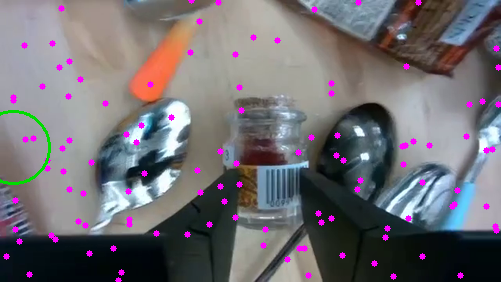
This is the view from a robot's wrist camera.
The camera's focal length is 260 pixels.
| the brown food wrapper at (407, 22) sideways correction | right: 0.068 metres |
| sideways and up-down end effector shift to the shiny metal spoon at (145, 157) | left: 0.063 metres and up: 0.002 metres |
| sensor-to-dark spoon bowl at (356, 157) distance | 0.132 metres |
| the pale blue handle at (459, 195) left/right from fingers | right: 0.114 metres |
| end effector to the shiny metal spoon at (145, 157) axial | 0.022 metres |
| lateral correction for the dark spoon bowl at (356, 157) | right |
